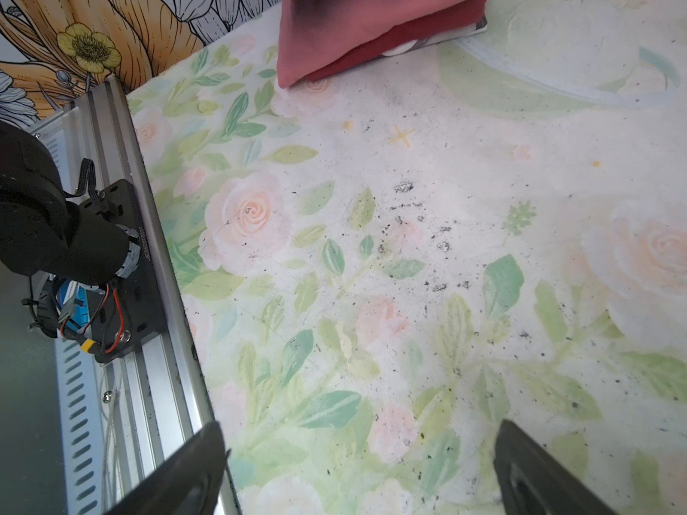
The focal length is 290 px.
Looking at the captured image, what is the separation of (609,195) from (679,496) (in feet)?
0.665

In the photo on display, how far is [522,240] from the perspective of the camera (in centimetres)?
23.8

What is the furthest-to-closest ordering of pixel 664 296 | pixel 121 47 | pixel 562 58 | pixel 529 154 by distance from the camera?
pixel 121 47 > pixel 562 58 > pixel 529 154 > pixel 664 296

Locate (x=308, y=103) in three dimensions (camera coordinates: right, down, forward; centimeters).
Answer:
(-4.1, -17.1, 35.8)

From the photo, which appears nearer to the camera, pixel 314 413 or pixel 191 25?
pixel 314 413

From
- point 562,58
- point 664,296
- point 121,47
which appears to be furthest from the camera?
point 121,47

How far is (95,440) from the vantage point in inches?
10.38

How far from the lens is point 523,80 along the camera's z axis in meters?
0.299

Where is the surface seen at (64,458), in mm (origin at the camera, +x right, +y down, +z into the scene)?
(-249, 168, 264)

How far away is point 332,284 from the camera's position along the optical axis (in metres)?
0.265

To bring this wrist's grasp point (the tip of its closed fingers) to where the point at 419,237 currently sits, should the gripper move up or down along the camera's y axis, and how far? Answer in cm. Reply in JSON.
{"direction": "up", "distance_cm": 7.1}

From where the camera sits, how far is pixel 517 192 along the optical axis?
0.255 meters

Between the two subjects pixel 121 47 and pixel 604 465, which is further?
pixel 121 47

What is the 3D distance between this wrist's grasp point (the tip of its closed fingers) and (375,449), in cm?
14.3

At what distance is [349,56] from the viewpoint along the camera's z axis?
338 millimetres

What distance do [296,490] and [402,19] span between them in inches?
15.94

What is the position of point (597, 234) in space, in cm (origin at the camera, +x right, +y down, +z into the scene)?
(20.9, -1.7, 22.6)

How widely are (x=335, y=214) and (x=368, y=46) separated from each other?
0.618 feet

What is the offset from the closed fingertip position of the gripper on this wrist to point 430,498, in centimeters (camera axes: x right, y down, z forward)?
(5.7, 10.1, 9.7)

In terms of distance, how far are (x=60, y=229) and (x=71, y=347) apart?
14.2cm

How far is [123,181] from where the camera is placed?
0.370m

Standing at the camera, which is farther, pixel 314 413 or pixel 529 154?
pixel 529 154

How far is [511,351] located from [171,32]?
0.603m

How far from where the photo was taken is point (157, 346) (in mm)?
284

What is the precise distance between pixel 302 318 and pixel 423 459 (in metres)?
0.140

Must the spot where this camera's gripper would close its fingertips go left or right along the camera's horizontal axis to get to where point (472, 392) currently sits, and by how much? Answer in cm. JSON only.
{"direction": "right", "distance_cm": 9.3}

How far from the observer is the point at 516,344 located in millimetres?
211
